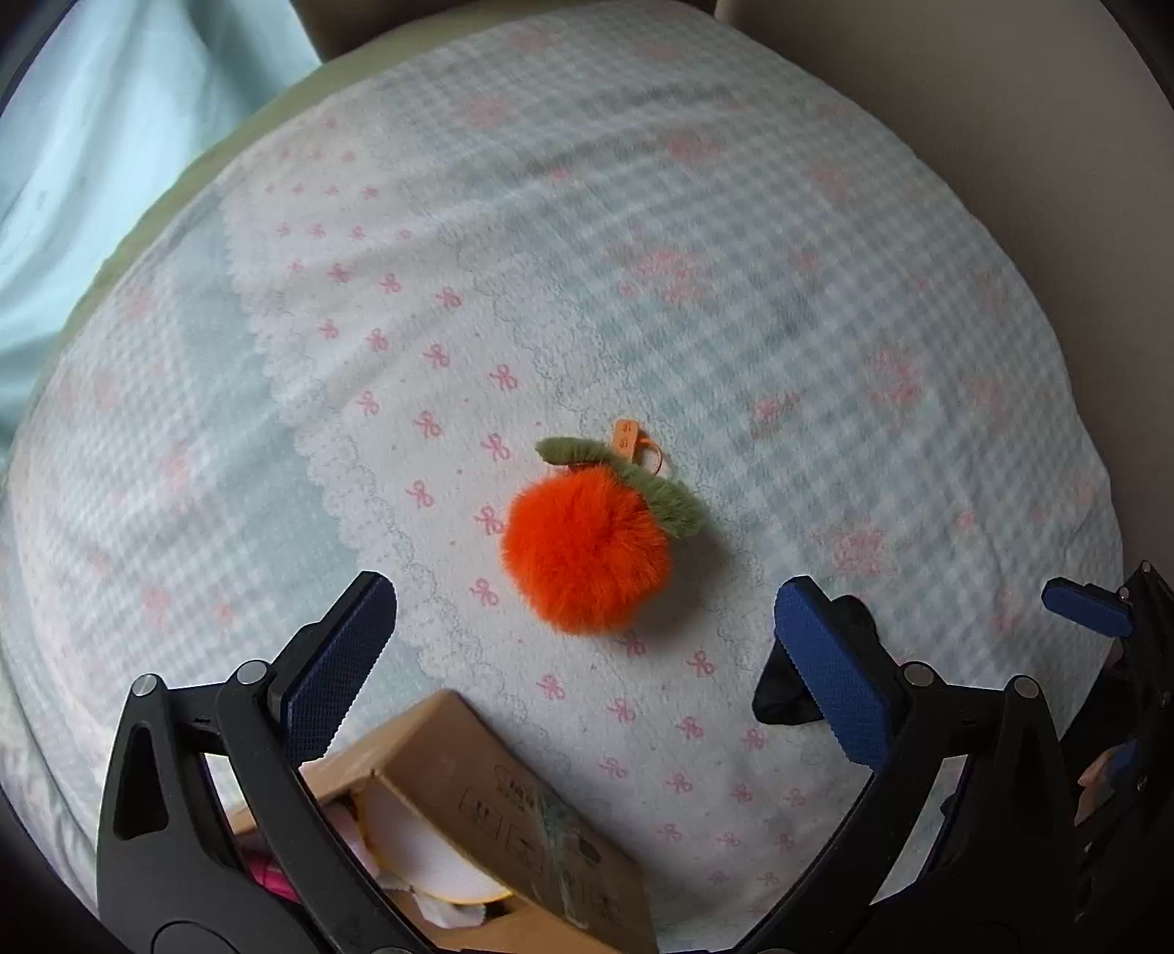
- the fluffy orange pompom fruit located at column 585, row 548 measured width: 61 mm
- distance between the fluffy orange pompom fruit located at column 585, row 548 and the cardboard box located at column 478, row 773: 119 mm
